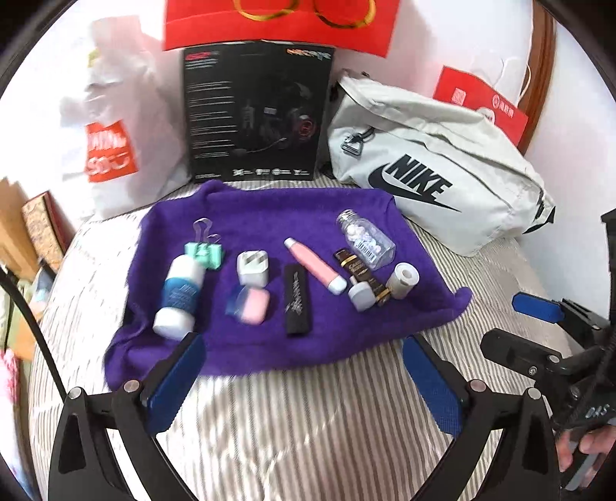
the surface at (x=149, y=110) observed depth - 200 mm
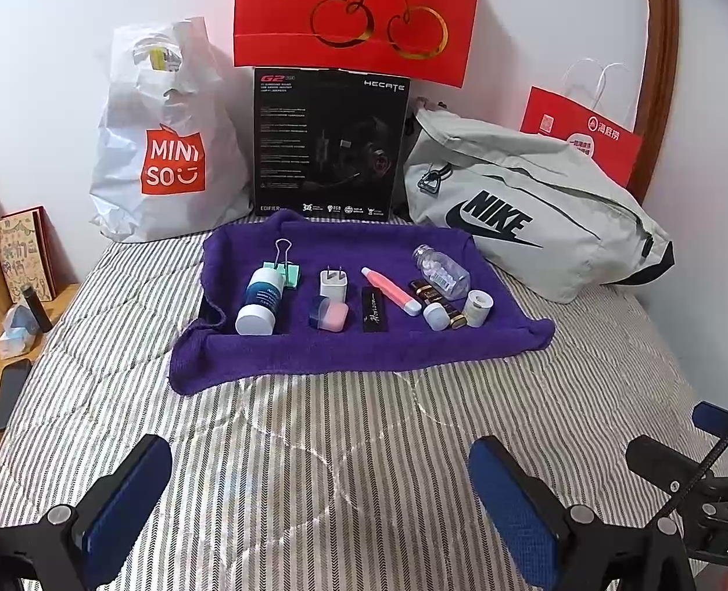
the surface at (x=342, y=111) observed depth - 444 mm
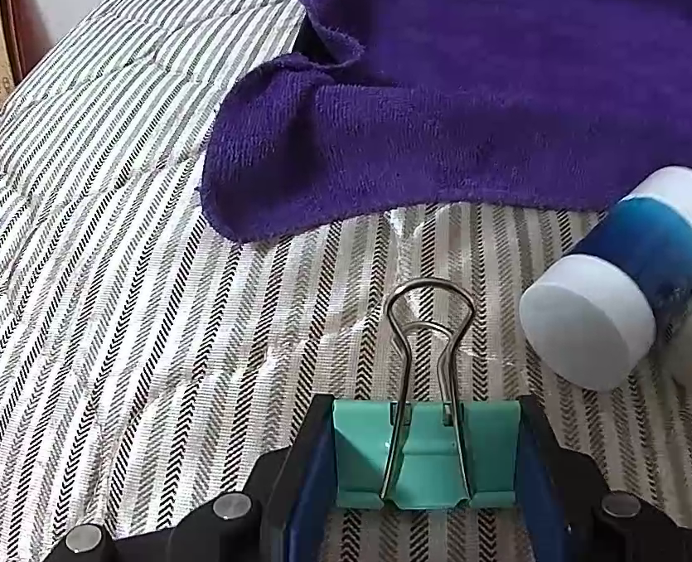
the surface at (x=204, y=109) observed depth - 220 mm
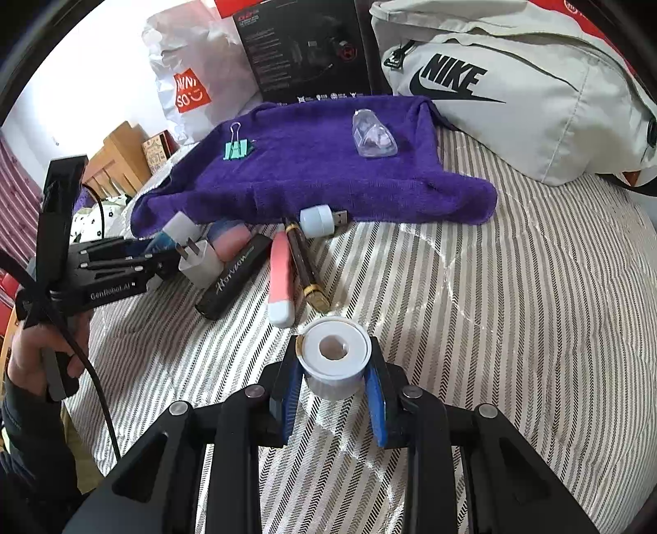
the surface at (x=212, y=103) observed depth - 337 mm
